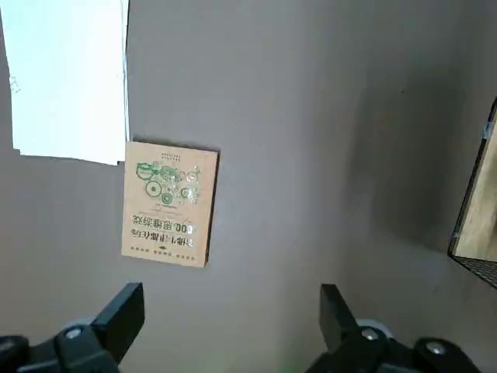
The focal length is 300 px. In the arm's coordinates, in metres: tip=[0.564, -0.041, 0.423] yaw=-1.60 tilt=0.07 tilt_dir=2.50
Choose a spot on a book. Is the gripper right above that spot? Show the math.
Book: at (169, 180)
Spot straight below the gripper: (258, 176)
Error right in the image ≈ -0.167 m
Error up in the image ≈ -0.007 m
Image right, in the arm's axes = (cos(yaw), sin(yaw)) = (cos(-1.60), sin(-1.60)) = (-0.029, -1.000)
Image up, in the arm's axes = (-sin(yaw), cos(yaw)) = (1.000, -0.029)
Move = error right × image right + error up × image up = -0.167 × (-0.029, -1.000) + (-0.007) × (1.000, -0.029) = (-0.002, 0.167) m
Goal = tip + move = (0.564, -0.041) + (-0.002, 0.167) = (0.562, 0.126) m
Length of the move = √((-0.002)² + 0.167²) = 0.167 m
Lined up (within 0.02 m)? 0.167 ≥ 0.02, so no
